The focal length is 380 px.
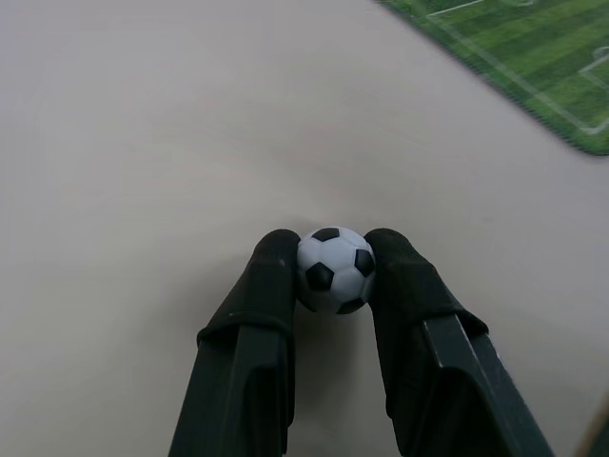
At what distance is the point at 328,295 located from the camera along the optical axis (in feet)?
0.265

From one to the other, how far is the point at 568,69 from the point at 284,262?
8.42 inches

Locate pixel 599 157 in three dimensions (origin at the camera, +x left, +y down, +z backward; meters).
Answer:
(-0.131, -0.032, -0.164)

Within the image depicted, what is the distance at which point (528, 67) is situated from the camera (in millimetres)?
198

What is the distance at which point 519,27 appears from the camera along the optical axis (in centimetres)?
22.3

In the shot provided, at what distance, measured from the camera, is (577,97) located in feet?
0.611

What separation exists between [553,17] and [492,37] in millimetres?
61

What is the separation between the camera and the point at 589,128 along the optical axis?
0.568 ft

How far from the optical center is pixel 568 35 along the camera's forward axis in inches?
8.82

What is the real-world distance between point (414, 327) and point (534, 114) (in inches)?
6.26

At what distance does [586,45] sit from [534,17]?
35 mm

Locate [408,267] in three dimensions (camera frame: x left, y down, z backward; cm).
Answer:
(-2.0, 0.7, -7.4)

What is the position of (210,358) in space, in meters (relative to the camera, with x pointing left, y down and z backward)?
(0.015, 0.021, -0.061)

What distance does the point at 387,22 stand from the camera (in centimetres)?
20.7

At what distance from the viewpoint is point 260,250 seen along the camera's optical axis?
3.26 inches

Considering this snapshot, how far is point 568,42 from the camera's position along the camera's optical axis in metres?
0.219

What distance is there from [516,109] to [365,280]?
0.475 feet

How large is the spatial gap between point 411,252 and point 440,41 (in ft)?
0.556
